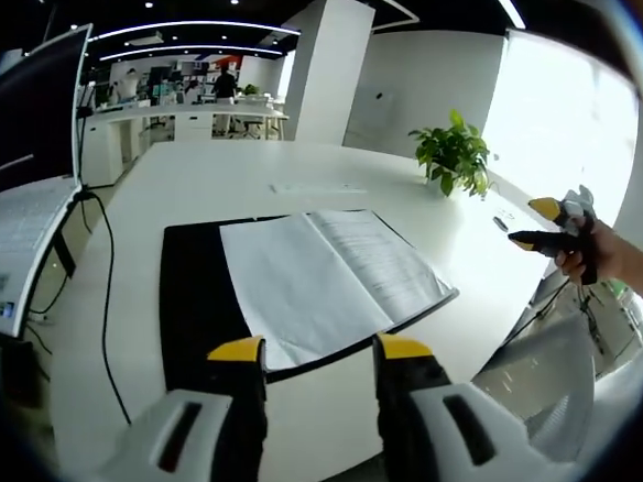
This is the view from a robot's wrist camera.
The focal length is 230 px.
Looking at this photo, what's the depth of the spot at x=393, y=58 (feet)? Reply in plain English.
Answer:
It's roughly 9ft from the lens.
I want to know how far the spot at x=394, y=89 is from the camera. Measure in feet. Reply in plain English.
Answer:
Around 9ft.
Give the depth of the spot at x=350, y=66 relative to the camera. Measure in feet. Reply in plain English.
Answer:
That's 8ft.
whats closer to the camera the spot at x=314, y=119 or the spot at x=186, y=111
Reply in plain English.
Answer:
That would be the spot at x=186, y=111.
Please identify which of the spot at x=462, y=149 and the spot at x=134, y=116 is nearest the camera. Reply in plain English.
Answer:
The spot at x=462, y=149 is the nearer one.
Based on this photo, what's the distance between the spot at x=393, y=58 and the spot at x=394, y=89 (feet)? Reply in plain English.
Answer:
2ft or so.
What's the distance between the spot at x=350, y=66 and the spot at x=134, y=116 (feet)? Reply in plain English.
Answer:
Close to 9ft.
